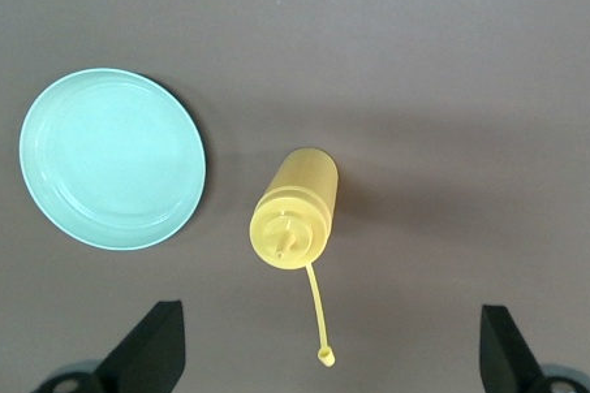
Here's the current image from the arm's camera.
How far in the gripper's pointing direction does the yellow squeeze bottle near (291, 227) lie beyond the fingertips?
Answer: around 221 mm
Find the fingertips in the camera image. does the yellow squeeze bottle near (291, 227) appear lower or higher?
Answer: higher
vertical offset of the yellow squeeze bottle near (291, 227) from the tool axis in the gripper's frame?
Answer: down by 39 mm
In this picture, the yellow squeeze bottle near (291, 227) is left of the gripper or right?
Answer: left
